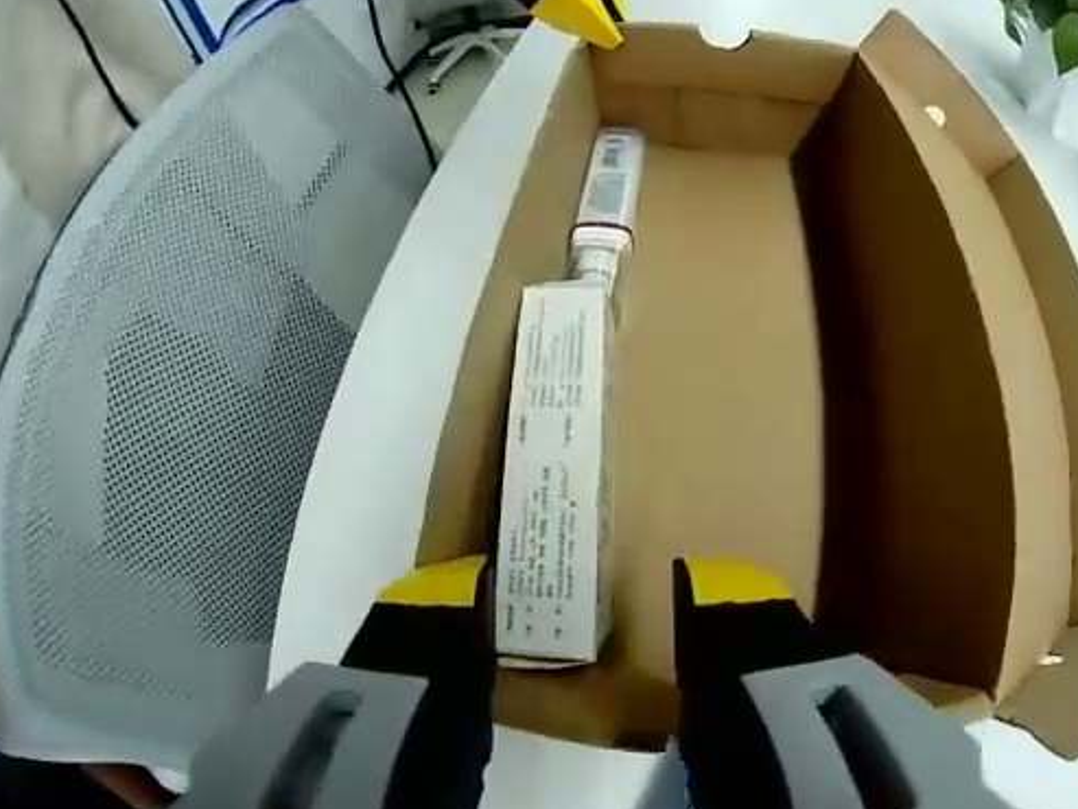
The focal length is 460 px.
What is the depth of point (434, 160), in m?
0.305
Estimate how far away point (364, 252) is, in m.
0.267
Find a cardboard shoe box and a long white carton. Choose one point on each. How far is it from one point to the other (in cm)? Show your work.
Cardboard shoe box: at (869, 405), depth ≈ 16.6 cm
Long white carton: at (552, 536), depth ≈ 11.7 cm
Gap across the image ≈ 13.2 cm
Depth gap = 16.6 - 11.7 = 4.9 cm
Total distance = √(gap across the image² + depth gap²) = √(13.2² + 4.9²) = 14.1 cm
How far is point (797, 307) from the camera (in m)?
0.205
